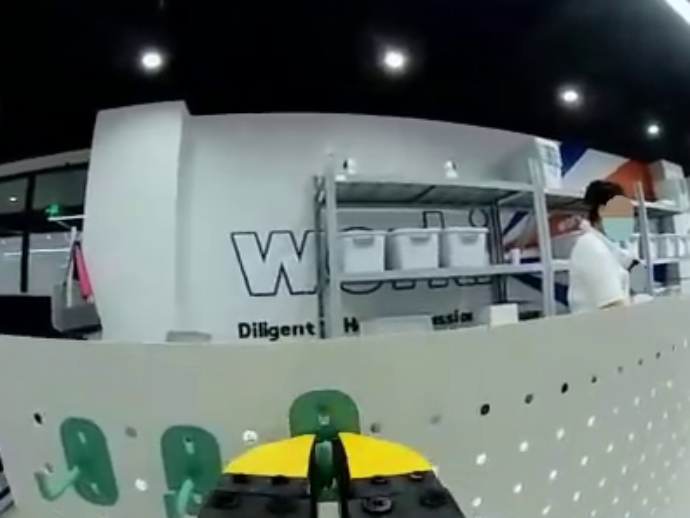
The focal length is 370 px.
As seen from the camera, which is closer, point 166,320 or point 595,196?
point 595,196

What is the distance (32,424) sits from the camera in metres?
0.111

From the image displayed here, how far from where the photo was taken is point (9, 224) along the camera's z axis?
253.9cm

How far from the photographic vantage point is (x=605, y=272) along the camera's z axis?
1229mm

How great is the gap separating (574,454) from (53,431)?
0.877 feet

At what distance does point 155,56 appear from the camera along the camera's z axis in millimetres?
1820

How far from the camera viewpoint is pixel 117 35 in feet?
6.415

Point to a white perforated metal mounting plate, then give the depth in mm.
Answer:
(537,412), 154 mm

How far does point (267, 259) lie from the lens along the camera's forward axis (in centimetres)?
257.2

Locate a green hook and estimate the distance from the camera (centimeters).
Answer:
(323, 415), 12.3 centimeters

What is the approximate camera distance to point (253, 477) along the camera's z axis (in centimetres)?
7.7

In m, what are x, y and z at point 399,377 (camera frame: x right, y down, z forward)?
(0.023, 0.048, 0.143)

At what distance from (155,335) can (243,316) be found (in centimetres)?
63.6

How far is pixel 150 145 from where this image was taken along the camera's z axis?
222.0cm

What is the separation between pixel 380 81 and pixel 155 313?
2471mm

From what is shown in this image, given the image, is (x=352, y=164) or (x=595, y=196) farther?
(x=352, y=164)

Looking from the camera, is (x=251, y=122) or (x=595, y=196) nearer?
(x=595, y=196)

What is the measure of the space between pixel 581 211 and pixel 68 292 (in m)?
4.180

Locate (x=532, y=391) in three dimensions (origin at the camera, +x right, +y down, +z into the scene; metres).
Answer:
(0.092, 0.063, 0.155)
